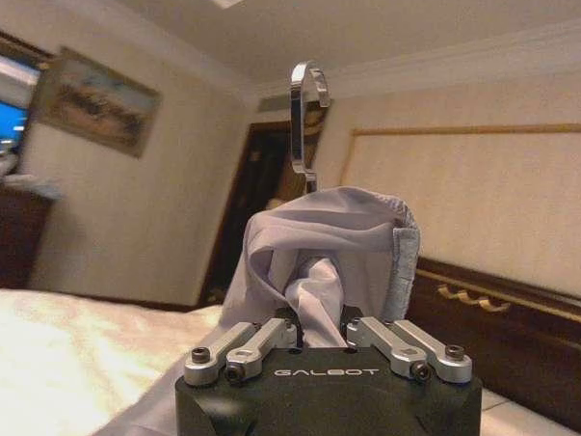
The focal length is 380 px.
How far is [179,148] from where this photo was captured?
144.85 inches

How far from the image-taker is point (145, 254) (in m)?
3.612

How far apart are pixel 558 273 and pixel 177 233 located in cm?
314.2

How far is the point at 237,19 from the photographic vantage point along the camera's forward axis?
2.838m

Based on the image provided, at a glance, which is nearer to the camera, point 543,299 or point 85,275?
point 543,299

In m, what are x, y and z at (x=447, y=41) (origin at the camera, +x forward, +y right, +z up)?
(2.371, 0.980, 1.098)

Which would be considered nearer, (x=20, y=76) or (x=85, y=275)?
(x=20, y=76)

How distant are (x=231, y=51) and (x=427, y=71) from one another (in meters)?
1.750

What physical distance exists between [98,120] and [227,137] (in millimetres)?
1240

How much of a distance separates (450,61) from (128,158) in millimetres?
2691

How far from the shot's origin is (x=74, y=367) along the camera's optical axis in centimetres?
97.1

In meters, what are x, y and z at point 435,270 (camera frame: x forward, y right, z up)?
(2.084, 0.800, -0.292)

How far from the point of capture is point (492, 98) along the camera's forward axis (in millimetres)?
2158

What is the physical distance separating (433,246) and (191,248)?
2521 millimetres

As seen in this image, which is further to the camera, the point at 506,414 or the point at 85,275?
the point at 85,275

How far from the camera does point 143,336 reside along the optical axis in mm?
1352

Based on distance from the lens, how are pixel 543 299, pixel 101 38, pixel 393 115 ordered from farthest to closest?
pixel 101 38, pixel 393 115, pixel 543 299

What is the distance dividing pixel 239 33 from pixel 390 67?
121.7cm

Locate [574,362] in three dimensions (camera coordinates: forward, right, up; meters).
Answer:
(1.545, 1.187, -0.603)

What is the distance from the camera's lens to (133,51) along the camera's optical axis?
329.3 cm

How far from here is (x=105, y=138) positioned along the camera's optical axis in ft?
10.649

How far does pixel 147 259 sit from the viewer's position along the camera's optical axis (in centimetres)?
363.5

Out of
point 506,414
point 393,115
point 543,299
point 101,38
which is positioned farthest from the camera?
point 101,38
